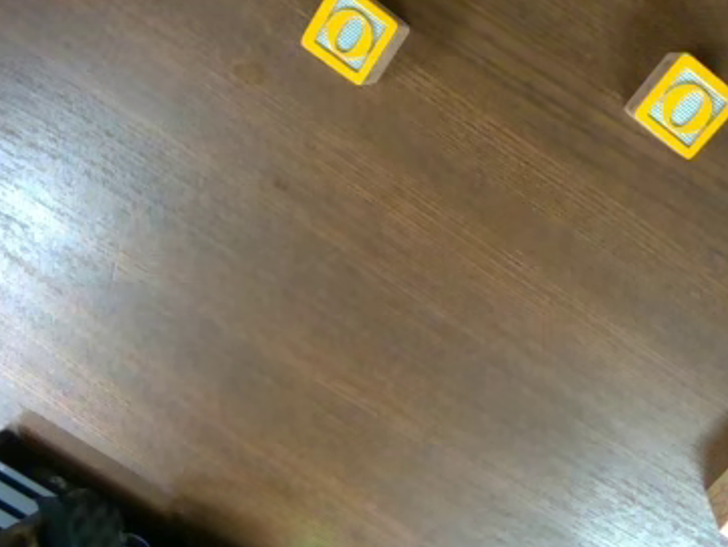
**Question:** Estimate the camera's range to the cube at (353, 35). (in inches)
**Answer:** 10.3 in

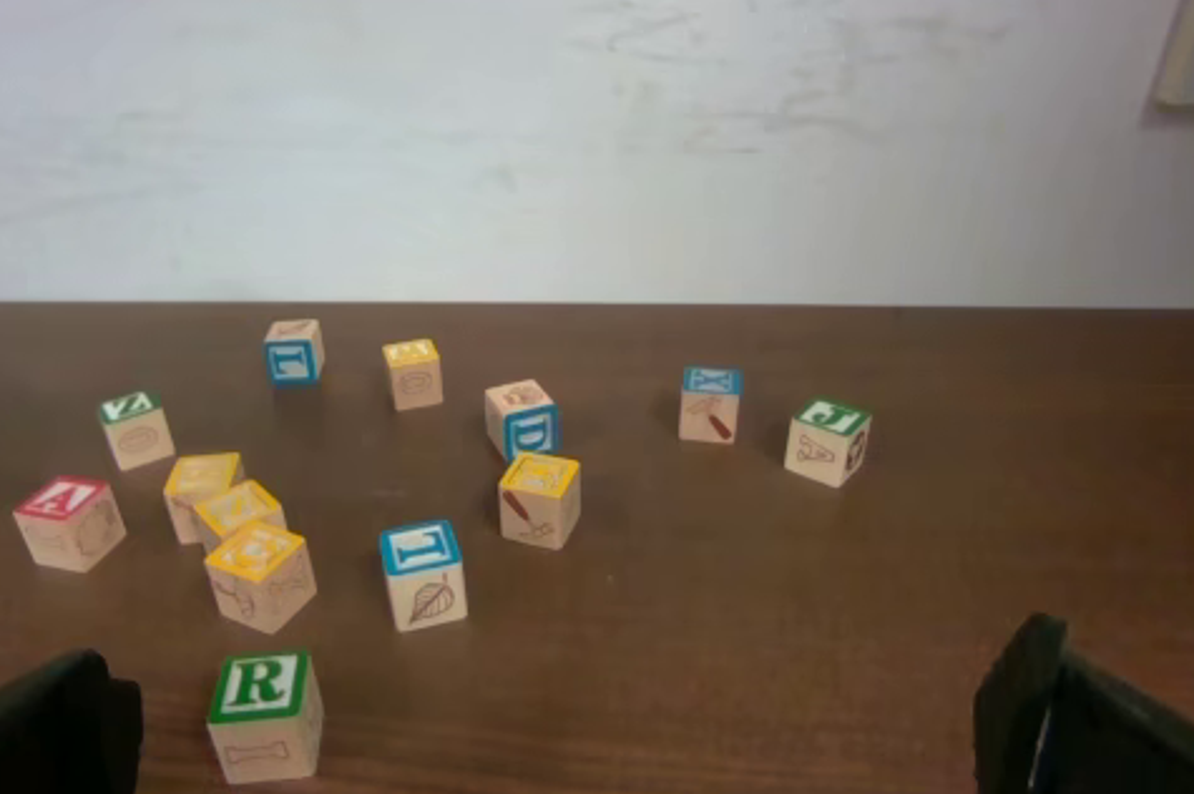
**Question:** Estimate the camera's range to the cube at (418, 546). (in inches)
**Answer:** 13.3 in

